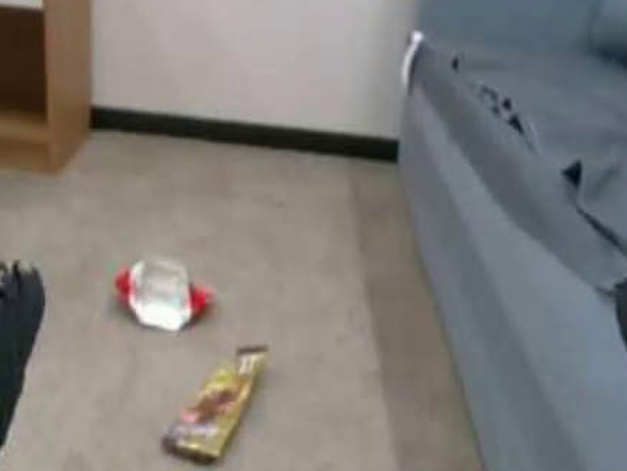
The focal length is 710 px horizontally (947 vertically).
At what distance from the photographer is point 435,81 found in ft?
4.130

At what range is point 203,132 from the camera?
1.889 m

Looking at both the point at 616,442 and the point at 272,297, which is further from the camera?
the point at 272,297

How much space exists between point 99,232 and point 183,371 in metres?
0.442

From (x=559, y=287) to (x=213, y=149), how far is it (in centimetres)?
129.6

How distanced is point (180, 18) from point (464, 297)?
1.113 metres

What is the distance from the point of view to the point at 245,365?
39.36 inches

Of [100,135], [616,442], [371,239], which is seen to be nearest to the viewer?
[616,442]

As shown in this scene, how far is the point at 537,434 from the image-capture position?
68.1 cm

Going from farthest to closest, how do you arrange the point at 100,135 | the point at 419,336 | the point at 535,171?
1. the point at 100,135
2. the point at 419,336
3. the point at 535,171

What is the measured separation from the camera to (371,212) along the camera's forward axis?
159.5 cm

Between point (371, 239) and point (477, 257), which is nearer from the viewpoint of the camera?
point (477, 257)

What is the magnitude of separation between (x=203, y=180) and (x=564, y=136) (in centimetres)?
96.6

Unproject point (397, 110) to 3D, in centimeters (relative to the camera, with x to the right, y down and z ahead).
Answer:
(21.7, -24.1, 188.1)

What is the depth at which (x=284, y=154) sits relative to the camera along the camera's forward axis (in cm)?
184.9

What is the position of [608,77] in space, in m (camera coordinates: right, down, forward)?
(0.509, -0.203, 1.262)

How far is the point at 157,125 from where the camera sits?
1883mm

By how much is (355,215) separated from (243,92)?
473 mm

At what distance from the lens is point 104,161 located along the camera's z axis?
167.0 cm

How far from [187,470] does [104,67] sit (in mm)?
1209

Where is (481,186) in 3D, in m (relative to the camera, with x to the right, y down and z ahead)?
(0.214, -0.046, 0.923)

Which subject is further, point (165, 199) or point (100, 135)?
point (100, 135)

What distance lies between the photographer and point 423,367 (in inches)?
43.01
